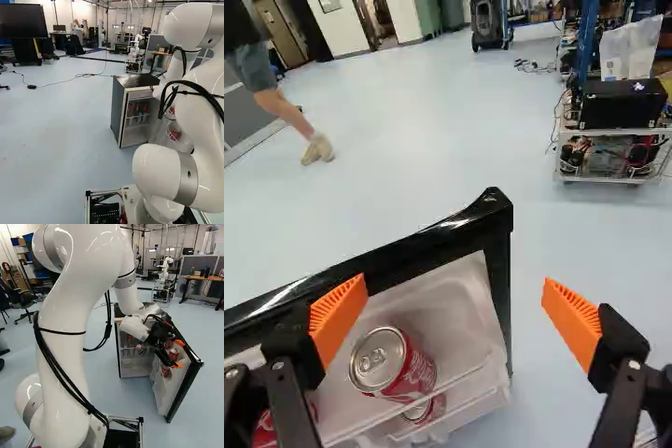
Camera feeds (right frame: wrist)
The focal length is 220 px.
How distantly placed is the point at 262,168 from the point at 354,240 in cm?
203.4

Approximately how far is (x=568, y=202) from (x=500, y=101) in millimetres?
1663

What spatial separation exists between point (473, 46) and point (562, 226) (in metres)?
4.090

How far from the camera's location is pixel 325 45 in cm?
647.6

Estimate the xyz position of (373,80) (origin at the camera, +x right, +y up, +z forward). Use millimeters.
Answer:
(-1360, 2633, 4257)

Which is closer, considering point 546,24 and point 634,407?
point 634,407

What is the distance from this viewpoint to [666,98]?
33.95 inches

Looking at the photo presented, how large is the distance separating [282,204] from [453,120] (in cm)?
174.2

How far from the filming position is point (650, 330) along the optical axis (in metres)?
0.728

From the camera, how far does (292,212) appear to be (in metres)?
1.802

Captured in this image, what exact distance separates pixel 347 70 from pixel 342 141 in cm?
411.3

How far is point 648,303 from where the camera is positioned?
78.7cm

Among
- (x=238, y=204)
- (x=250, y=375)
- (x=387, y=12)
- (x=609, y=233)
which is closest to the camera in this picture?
(x=250, y=375)

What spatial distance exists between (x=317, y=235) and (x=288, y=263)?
242mm

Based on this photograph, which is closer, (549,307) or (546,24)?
(549,307)

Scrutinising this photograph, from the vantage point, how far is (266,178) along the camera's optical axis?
2366mm

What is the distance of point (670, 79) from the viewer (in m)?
1.452

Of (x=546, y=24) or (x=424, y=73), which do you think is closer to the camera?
(x=424, y=73)

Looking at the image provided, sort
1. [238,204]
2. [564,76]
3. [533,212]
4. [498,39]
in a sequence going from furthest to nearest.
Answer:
[498,39] > [564,76] > [238,204] > [533,212]

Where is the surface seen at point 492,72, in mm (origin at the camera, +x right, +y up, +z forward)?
(624, 2112, 3163)

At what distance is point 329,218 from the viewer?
162.7cm

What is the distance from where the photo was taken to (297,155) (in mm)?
2605

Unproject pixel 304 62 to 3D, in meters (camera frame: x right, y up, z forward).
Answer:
(-4.222, 4.775, 6.839)
